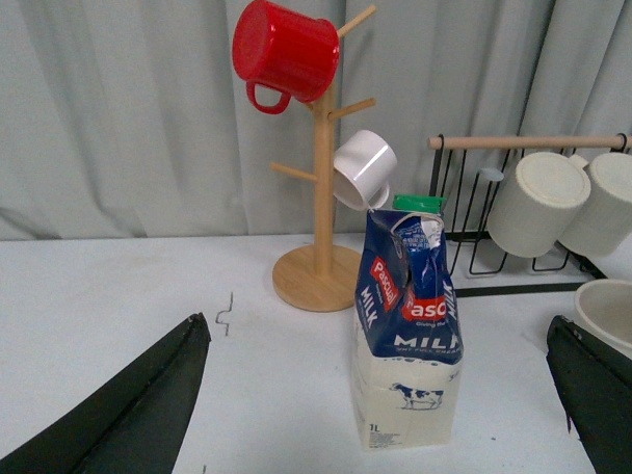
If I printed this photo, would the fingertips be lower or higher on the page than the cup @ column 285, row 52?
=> lower
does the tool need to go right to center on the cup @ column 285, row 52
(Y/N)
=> N
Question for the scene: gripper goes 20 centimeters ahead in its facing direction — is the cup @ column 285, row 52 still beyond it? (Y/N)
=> Y
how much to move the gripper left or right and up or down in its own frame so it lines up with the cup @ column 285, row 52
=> 4.7 centimeters left, 2.7 centimeters up
